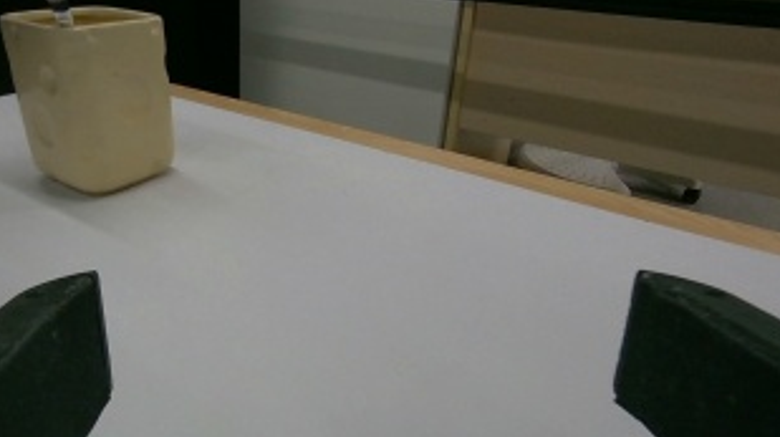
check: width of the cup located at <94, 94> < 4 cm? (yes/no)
no
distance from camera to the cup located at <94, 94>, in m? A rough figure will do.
0.34 m
